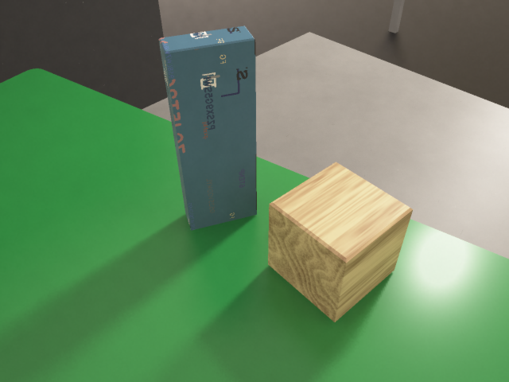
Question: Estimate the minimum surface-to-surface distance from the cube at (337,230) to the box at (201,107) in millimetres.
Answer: 40

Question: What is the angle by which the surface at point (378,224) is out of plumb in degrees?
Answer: 90

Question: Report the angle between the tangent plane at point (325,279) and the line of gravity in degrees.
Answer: 0

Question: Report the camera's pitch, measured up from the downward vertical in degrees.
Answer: 48

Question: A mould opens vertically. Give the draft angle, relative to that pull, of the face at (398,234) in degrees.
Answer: 0

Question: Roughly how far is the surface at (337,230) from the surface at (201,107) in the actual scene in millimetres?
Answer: 104

